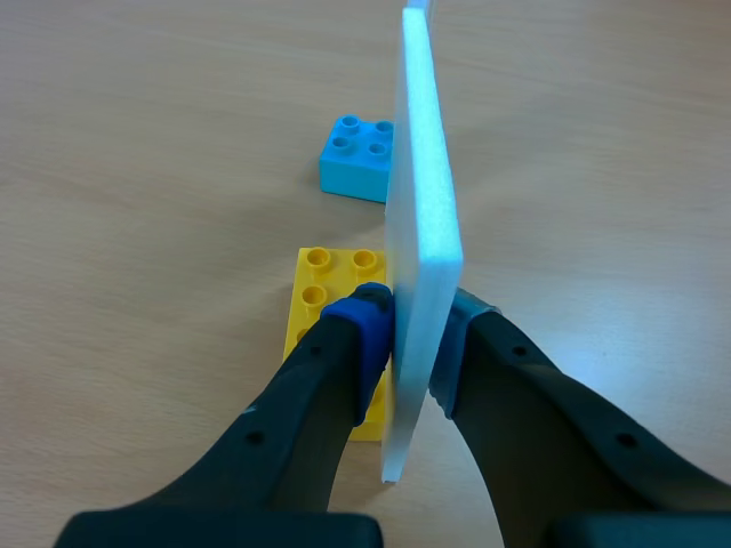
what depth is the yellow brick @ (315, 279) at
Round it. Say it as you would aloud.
Fifteen centimetres

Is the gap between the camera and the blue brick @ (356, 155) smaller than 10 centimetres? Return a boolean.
False

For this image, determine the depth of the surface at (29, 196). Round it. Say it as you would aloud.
Nineteen centimetres

